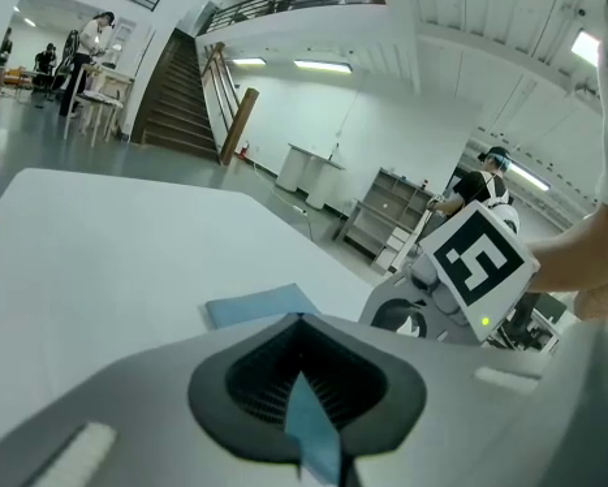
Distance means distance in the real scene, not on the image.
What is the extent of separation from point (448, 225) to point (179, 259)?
323 millimetres

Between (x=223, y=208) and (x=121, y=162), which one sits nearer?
(x=223, y=208)

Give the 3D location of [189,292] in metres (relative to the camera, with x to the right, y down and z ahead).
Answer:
(-0.140, 0.063, 0.221)

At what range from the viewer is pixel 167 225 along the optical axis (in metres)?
0.299

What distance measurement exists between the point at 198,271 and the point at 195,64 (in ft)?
17.546

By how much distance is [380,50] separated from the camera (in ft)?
6.288

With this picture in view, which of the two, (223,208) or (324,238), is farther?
(324,238)

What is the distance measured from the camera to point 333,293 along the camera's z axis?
15.06 inches

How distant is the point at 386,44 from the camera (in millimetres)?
1766

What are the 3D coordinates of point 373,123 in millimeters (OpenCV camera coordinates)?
(1146, -1929, 2744)

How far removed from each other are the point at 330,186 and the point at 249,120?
2764mm

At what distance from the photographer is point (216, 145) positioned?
2829mm

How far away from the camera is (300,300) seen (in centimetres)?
29.9

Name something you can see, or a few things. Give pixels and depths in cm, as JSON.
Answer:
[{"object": "notebook", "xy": [261, 305], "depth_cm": 25.4}]

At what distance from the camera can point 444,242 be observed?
0.485 ft

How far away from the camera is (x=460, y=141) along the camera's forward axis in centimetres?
219.2

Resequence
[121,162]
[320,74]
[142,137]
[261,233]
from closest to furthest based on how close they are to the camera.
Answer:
[261,233], [121,162], [142,137], [320,74]

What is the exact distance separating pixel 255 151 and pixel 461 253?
4521 millimetres
